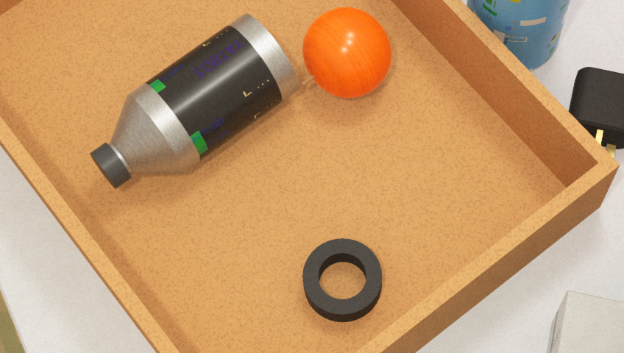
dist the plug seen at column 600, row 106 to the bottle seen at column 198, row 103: 0.273 meters
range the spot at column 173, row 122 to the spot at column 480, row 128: 0.219 meters
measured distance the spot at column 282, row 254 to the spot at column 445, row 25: 0.194 meters
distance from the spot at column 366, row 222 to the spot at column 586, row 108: 0.169 meters
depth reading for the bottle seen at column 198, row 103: 0.844 meters
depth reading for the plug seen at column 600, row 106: 0.867 meters
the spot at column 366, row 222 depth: 0.874 meters
